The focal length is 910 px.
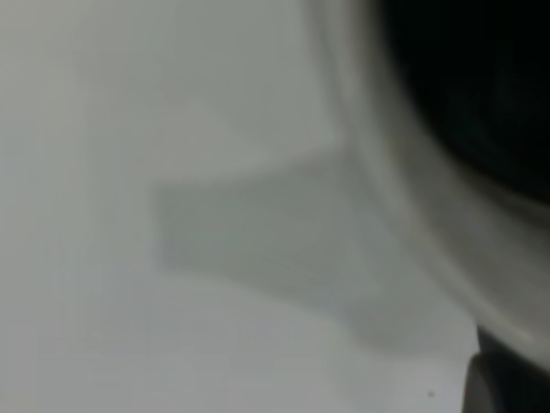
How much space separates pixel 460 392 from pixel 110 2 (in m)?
0.120

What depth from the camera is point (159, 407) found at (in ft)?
0.766

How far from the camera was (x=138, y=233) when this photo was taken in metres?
0.209

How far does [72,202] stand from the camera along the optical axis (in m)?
0.207

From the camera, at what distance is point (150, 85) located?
7.51 inches

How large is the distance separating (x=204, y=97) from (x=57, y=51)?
3.2 centimetres

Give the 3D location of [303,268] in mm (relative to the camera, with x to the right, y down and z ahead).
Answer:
(7, 14, 207)

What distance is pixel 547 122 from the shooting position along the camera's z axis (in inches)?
7.11

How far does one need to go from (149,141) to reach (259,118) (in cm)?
2.5

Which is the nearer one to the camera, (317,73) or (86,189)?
(317,73)

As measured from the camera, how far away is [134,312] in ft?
0.721

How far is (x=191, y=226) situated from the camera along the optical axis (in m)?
0.206

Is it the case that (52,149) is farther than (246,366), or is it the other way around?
(246,366)

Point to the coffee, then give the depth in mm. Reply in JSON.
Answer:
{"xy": [541, 15], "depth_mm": 172}

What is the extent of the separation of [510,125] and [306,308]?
0.063 meters

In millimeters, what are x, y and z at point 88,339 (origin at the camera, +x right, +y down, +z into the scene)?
(-47, 33, 226)

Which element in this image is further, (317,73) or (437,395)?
(437,395)

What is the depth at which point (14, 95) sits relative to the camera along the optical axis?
0.644 ft
